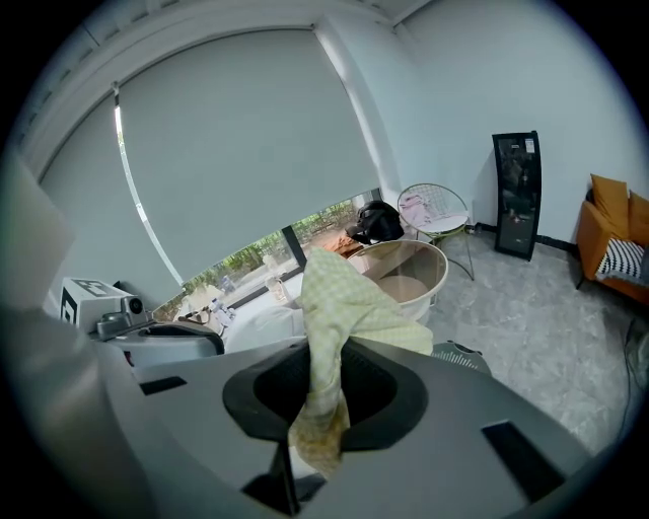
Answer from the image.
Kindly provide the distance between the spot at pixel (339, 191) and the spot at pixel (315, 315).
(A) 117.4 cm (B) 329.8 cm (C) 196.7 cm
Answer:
(A) 117.4 cm
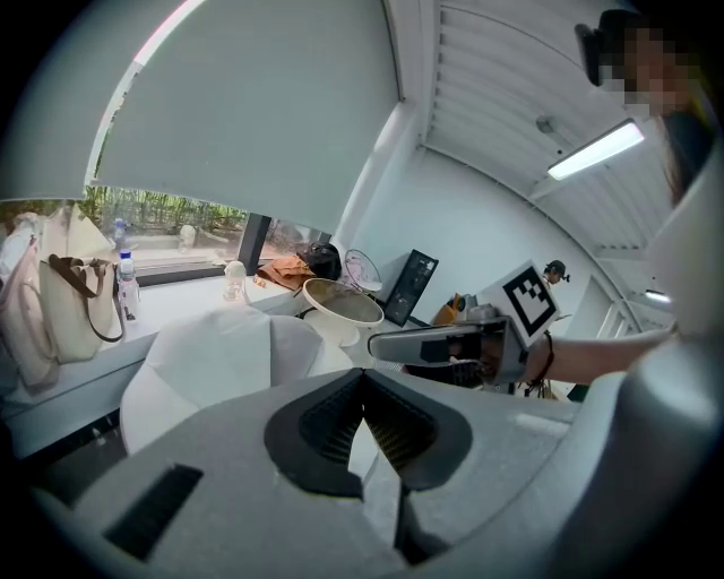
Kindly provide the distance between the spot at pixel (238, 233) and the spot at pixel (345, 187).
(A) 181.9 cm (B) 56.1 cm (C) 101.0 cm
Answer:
(C) 101.0 cm
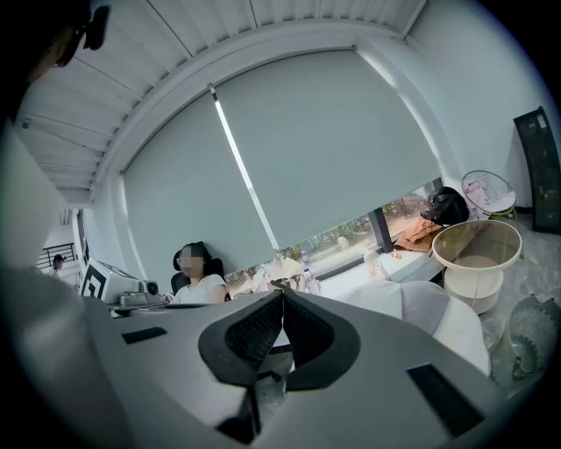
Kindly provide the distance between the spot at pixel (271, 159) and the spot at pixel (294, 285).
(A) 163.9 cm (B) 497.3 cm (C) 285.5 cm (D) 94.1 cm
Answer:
(D) 94.1 cm
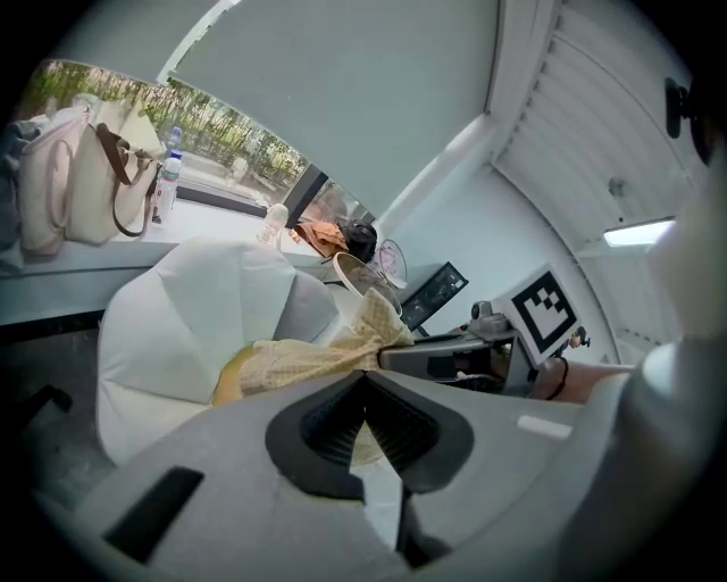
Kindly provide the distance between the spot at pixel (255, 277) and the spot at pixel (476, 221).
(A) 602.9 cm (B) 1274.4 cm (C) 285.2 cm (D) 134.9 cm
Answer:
(C) 285.2 cm
